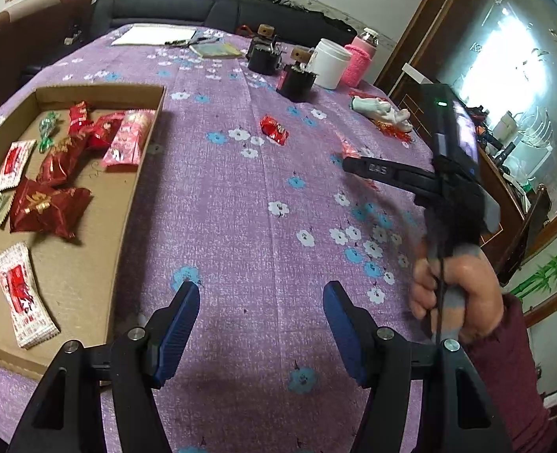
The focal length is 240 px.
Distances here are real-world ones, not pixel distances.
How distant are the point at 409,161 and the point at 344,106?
170 millimetres

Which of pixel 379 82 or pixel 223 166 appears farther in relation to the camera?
pixel 379 82

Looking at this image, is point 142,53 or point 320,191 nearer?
point 320,191

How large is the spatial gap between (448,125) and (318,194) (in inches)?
6.12

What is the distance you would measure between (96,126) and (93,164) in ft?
0.138

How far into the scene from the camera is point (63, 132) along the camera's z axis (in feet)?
0.569

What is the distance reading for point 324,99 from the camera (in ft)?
1.321

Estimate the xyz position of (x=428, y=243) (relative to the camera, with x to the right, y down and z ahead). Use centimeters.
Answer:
(12.5, 1.4, 17.4)

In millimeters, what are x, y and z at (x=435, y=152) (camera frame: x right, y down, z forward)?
(117, -53, 146)

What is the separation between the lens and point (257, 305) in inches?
6.65

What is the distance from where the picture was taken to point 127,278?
0.142m

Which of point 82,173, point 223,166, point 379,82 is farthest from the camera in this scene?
point 379,82

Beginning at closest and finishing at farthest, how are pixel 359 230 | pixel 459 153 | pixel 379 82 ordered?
pixel 459 153
pixel 359 230
pixel 379 82

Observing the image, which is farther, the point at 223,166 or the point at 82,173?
the point at 223,166

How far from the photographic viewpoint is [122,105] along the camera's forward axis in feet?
0.720

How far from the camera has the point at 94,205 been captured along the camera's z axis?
0.509ft

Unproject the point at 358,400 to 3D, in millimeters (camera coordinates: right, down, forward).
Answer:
(66, 138, 149)

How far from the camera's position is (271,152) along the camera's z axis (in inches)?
10.75

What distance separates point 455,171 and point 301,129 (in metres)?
0.240

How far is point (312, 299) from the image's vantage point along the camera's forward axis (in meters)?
0.189

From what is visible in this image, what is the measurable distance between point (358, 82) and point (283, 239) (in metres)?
0.571

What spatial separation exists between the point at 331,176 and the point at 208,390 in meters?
0.258

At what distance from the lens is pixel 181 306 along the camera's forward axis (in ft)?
0.294
